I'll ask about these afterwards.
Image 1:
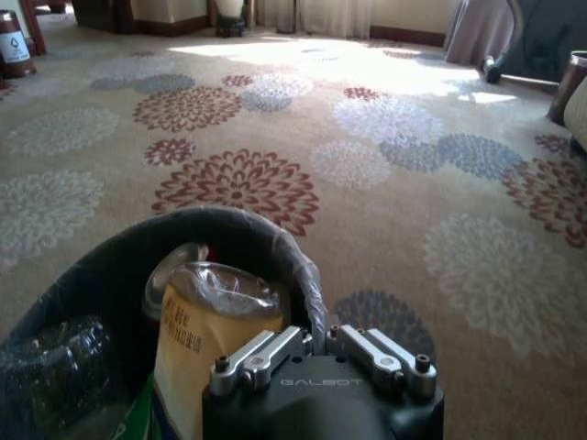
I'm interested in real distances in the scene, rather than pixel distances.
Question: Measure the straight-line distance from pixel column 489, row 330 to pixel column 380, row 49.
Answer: 248.8 cm

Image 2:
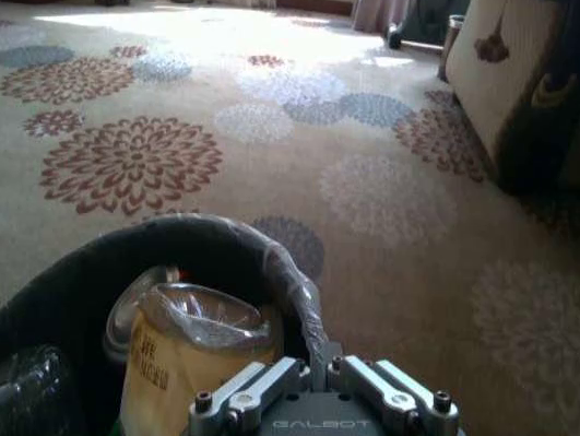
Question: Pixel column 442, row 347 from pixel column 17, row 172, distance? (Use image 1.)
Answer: 149.0 cm

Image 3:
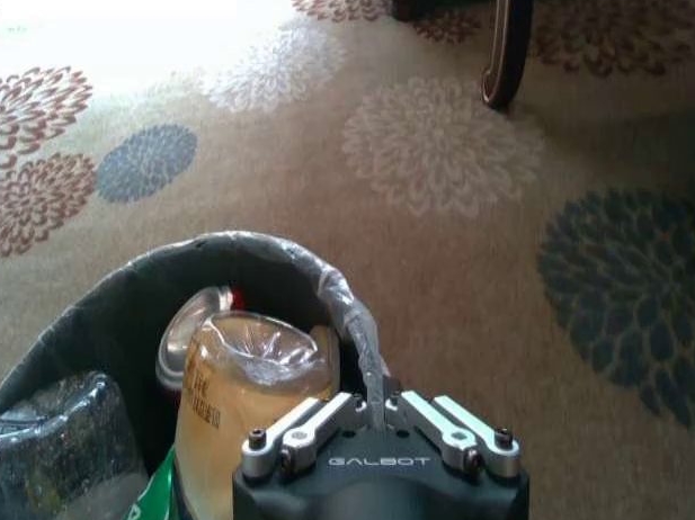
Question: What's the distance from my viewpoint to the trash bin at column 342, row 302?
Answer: 20.3 cm

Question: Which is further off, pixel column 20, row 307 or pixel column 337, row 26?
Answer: pixel column 337, row 26

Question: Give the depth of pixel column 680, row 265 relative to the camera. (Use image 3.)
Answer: 57.9 cm

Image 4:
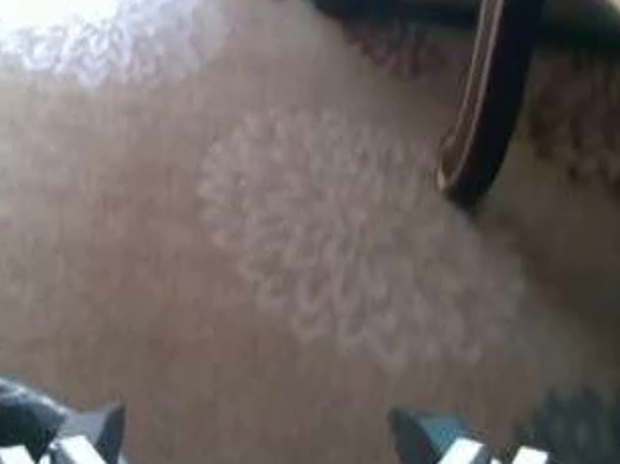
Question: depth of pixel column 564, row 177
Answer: 112.1 cm

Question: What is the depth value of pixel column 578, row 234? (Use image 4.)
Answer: 101.8 cm

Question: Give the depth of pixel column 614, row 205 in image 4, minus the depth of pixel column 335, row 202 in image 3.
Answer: 35.2 cm

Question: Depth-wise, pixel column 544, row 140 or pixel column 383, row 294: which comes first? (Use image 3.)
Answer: pixel column 383, row 294

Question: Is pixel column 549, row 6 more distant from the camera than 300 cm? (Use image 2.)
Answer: no

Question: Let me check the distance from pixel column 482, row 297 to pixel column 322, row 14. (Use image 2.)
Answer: 301.3 cm

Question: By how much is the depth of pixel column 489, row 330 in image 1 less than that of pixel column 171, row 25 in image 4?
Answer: 48.5 cm

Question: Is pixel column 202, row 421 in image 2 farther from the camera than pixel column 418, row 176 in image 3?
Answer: no

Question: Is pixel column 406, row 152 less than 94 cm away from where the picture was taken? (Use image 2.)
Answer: no

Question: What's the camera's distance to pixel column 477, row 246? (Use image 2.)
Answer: 99.7 cm

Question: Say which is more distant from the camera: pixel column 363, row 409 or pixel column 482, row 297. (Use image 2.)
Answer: pixel column 482, row 297

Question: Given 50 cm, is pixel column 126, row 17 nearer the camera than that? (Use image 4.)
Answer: no

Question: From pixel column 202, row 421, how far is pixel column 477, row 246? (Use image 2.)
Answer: 104.8 cm

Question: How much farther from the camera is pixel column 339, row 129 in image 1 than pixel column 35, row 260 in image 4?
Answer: 74.0 cm

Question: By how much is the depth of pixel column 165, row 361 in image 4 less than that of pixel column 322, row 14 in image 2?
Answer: 273.3 cm

